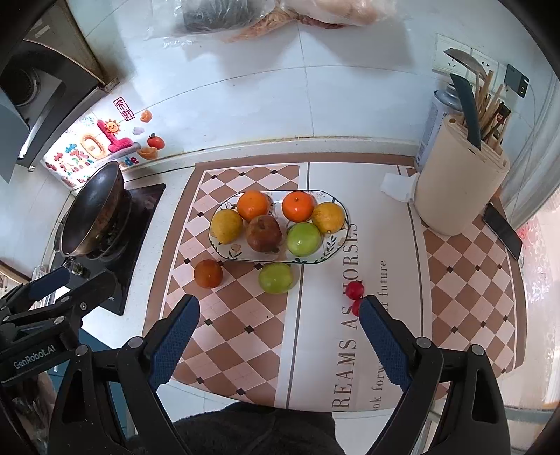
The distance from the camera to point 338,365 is 11.8 inches.
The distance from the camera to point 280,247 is 16.1 inches.
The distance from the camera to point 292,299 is 14.5 inches.
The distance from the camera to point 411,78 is 11.2 inches.
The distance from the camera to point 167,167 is 23.7 inches.
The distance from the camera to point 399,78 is 11.5 inches.
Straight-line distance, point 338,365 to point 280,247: 9.4 inches.
